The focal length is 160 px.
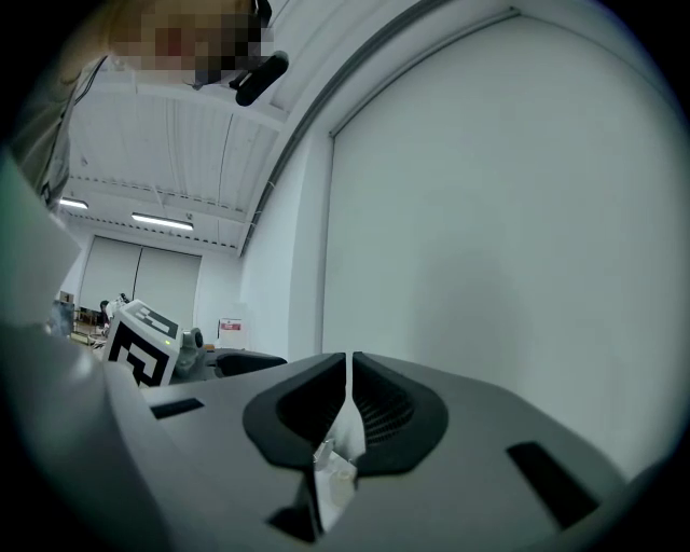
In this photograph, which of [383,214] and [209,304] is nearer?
[383,214]

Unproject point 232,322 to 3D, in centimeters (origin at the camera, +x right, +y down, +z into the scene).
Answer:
(-99.2, 41.7, 121.4)

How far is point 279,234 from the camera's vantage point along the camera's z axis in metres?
0.939

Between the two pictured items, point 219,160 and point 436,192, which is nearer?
point 436,192

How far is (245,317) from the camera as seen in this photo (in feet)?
4.287

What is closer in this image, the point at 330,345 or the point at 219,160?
the point at 330,345

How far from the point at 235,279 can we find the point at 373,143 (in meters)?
4.163

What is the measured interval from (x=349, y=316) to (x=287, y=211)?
0.718 meters

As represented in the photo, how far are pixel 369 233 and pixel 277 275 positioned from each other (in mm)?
537

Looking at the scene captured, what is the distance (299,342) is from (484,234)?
0.706 m

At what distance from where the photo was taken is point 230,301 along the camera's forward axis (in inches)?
133.16

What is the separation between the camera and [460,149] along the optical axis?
33.1 centimetres

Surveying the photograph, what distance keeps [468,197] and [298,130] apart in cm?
160.6

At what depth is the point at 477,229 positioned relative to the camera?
29.9 cm

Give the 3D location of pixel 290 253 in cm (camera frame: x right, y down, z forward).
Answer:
(-25.4, -9.5, 71.0)

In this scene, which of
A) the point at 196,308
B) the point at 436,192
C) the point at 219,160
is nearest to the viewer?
the point at 436,192

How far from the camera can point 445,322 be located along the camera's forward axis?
325 mm

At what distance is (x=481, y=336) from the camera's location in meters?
0.261

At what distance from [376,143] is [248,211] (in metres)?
2.151

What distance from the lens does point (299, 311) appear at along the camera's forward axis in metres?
0.656

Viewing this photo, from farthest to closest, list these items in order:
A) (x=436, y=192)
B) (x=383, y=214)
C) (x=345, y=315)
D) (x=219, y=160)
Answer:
(x=219, y=160), (x=345, y=315), (x=383, y=214), (x=436, y=192)

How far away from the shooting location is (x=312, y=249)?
0.744 metres

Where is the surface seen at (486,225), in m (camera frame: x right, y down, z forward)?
(0.304, -0.107, 0.282)
